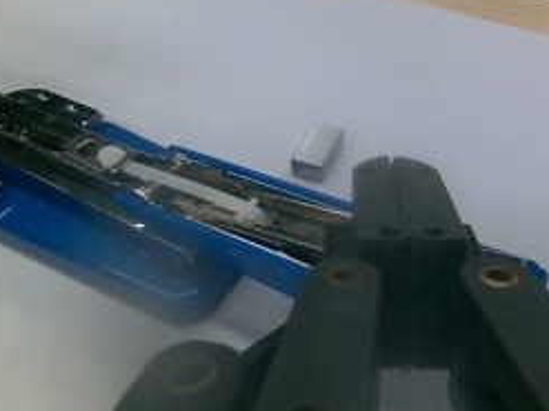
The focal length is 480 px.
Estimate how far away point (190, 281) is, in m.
0.138
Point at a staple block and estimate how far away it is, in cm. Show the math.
Pixel: (316, 149)
Opposite edges: (300, 144), (332, 160)
Span in the image = sqrt((332 - 300)^2 + (160 - 144)^2) = 36 px
Physical span ≈ 1.4 cm
Depth = focal length * physical span / span in the image = 480 * 1.4 / 36 = 18.7 cm
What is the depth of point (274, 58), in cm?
24.6
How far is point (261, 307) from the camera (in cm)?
14.4
